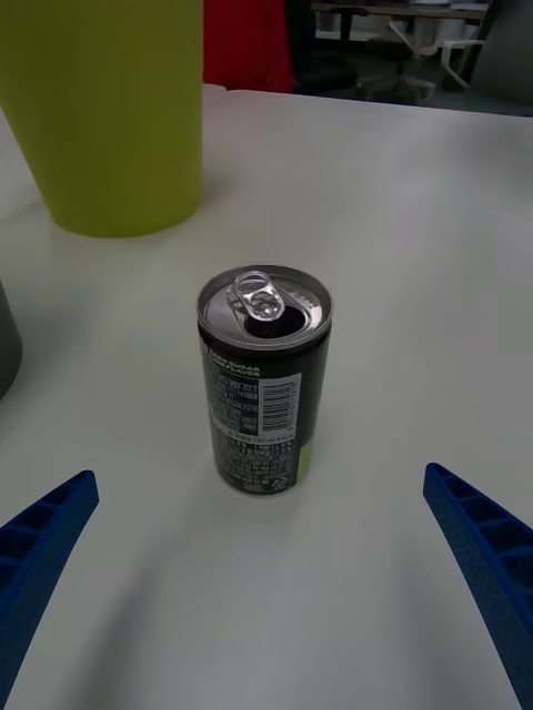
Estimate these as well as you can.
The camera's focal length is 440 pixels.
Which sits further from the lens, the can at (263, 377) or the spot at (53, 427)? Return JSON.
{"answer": "spot at (53, 427)"}
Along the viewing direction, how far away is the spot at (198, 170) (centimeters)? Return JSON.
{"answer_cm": 43.7}
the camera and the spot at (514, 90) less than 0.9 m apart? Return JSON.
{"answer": false}
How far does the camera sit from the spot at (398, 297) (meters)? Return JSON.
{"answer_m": 0.348}
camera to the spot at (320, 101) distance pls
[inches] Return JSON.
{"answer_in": 30.0}
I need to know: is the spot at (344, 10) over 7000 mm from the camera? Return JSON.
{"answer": false}
